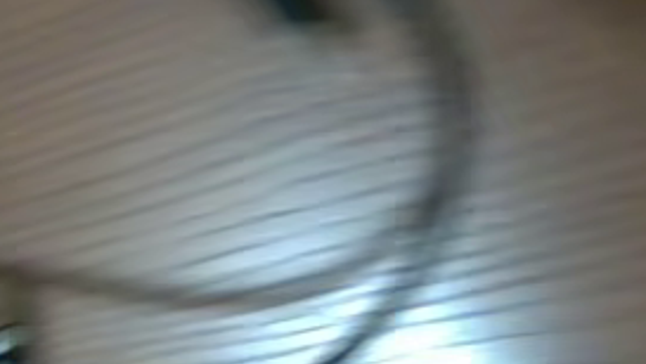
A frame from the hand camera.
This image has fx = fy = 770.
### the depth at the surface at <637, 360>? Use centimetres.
The surface at <637, 360> sits about 17.7 centimetres away.

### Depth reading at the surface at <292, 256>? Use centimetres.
Depth: 18.1 centimetres.

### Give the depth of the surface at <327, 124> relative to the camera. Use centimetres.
About 17.1 centimetres.

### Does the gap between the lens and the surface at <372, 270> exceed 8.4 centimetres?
Yes

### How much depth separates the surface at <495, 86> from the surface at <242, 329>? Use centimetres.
Just about 2.5 centimetres.

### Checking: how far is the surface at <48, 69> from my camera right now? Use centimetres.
Roughly 17.6 centimetres.

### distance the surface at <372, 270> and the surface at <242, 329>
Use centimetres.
roughly 3.7 centimetres

